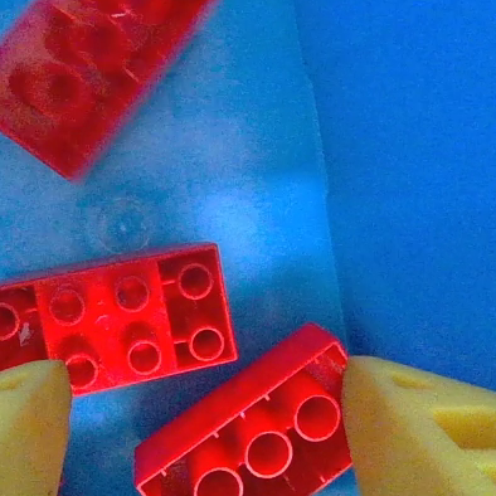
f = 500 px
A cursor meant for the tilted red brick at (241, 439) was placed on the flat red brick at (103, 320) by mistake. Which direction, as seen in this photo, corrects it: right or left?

right

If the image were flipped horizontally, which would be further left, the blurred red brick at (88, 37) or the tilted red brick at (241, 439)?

the tilted red brick

